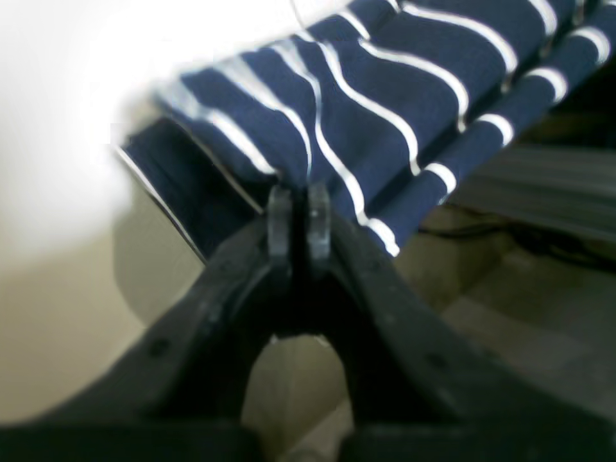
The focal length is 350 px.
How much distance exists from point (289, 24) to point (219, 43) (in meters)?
0.040

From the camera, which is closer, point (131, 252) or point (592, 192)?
point (131, 252)

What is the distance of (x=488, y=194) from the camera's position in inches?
15.86

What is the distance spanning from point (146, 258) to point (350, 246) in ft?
0.450

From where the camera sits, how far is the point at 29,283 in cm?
16.2

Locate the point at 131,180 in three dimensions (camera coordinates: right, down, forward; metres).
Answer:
(-0.088, -0.025, 0.172)

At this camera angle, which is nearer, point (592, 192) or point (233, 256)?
point (233, 256)

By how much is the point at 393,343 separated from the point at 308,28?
0.181m

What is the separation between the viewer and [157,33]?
0.526 ft

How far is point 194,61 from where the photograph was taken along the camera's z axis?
0.170 m

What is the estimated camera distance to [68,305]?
17.3 cm

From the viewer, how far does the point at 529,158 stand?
14.64 inches

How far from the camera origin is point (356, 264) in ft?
0.267

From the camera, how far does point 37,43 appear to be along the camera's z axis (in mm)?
143

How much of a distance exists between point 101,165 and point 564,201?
0.394 meters

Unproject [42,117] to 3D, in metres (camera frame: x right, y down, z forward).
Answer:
(-0.117, -0.050, 0.150)

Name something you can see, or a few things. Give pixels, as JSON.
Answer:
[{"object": "t-shirt", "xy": [385, 96]}]

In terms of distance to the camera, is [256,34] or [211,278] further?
[256,34]
